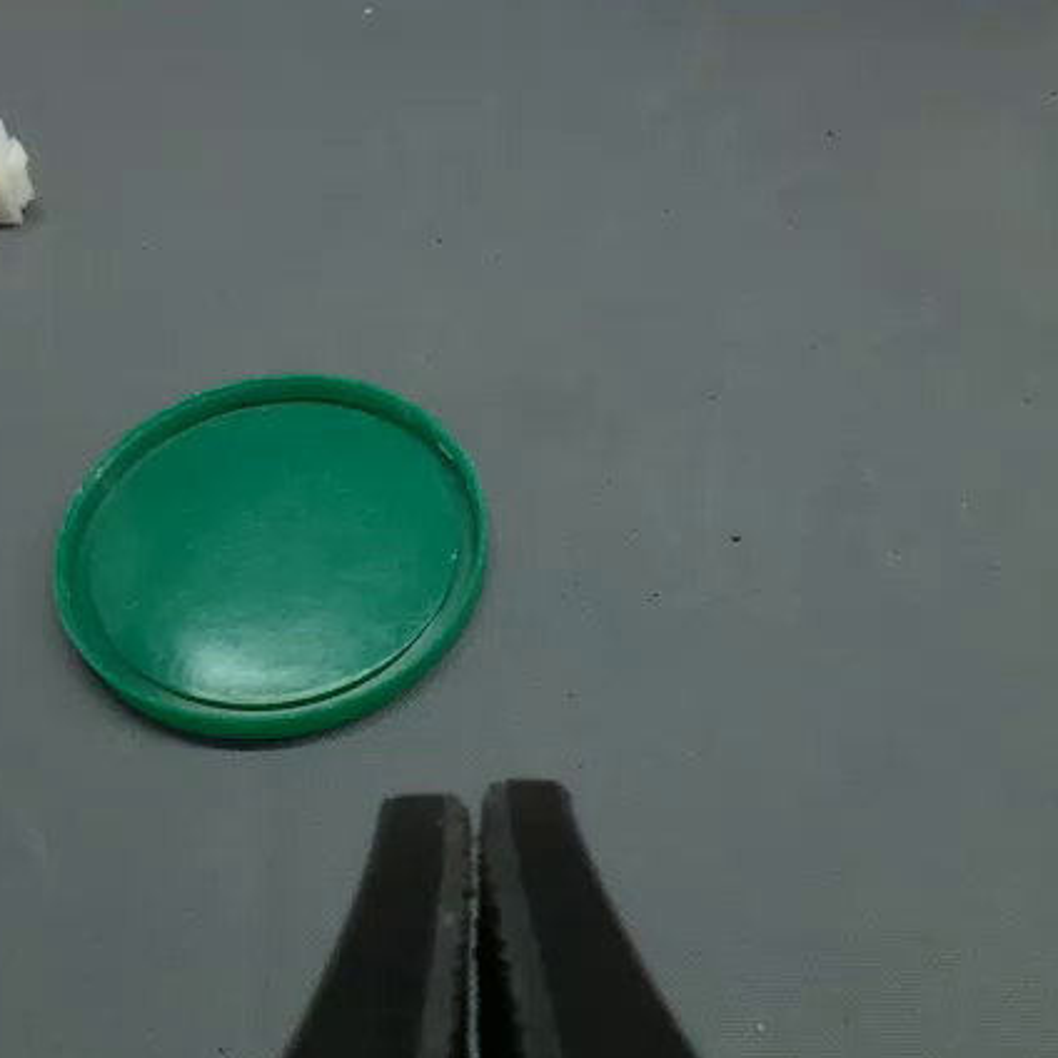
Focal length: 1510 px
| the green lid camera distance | 306 mm |
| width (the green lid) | 86 mm |
